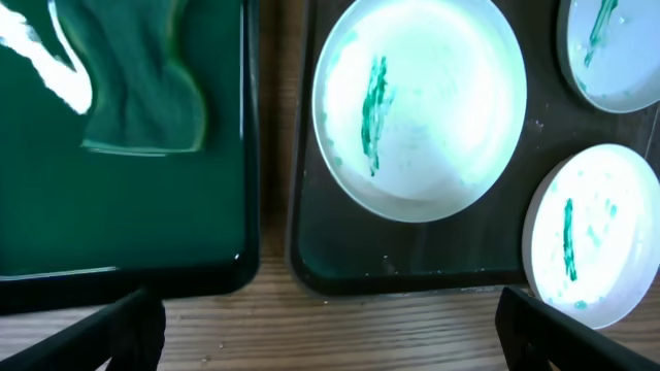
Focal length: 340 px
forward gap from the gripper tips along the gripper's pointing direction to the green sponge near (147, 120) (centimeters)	12.5
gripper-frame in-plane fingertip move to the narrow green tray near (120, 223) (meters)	left 0.145; down 0.051
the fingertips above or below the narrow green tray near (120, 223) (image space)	below
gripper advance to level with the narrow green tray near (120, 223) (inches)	4.9
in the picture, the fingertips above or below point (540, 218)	below
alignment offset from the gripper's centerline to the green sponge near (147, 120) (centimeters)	left 10.9; up 2.0
